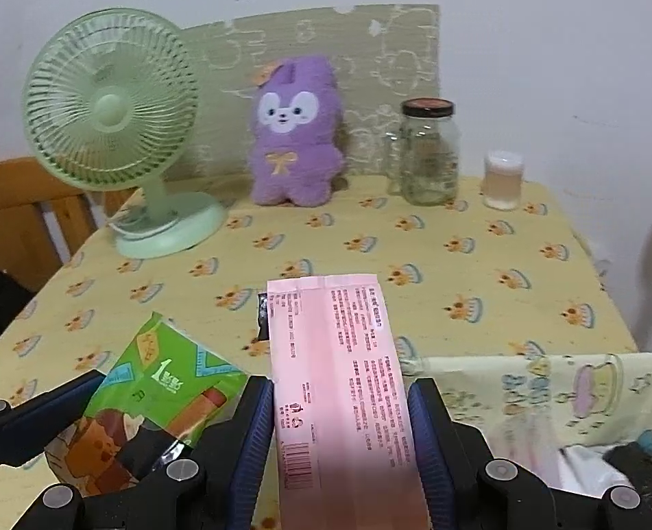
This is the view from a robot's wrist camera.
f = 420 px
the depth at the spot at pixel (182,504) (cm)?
6.8 centimeters
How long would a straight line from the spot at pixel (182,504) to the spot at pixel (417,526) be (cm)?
6.4 centimeters
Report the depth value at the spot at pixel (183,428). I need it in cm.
11.3 centimeters
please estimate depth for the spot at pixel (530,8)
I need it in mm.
495 millimeters
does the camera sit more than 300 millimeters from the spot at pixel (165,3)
Yep
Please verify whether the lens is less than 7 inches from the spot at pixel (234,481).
Yep
